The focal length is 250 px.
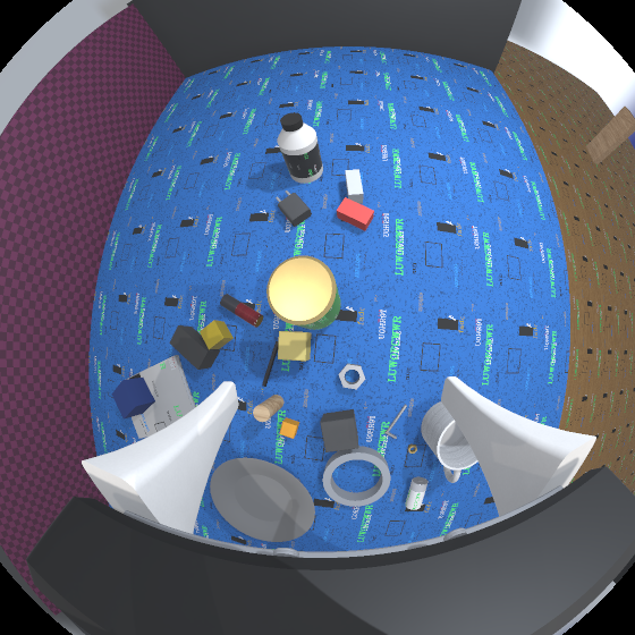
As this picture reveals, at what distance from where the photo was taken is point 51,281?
0.309 m

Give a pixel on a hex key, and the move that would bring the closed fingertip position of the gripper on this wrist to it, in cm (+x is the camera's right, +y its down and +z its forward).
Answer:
(394,422), offset (9.7, 11.3, 20.9)

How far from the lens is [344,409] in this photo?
1.118 ft

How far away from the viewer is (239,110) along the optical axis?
0.431 m

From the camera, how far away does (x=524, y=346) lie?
1.009 feet

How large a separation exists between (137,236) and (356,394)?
1.781 feet

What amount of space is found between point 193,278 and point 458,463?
0.498m

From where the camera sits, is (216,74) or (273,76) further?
(216,74)

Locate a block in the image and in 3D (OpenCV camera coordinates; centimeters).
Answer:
(294,346), at (-3.0, 3.7, 32.1)

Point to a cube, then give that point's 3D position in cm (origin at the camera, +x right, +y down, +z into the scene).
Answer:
(339, 431), at (2.8, 14.6, 29.6)

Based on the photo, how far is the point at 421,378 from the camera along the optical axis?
1.082ft

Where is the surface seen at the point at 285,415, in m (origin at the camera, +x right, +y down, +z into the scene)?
(-0.048, 0.147, 0.351)

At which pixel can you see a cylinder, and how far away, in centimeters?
(268, 408), 29.1 centimeters

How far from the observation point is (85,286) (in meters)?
0.408

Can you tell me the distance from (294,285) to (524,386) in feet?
1.299

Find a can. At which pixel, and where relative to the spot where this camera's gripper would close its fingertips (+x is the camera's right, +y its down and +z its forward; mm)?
[304,293], offset (-26, -63, 136)

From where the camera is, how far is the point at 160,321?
0.398 m

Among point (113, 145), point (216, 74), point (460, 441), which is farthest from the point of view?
point (216, 74)

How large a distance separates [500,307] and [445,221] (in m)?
0.164

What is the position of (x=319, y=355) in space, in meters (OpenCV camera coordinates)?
(0.002, 0.054, 0.353)

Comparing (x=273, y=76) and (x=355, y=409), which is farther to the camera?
(x=273, y=76)

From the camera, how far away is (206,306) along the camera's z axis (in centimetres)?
38.6

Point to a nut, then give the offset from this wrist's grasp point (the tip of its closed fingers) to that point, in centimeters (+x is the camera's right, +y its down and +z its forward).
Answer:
(352, 383), offset (3.5, 5.3, 21.6)
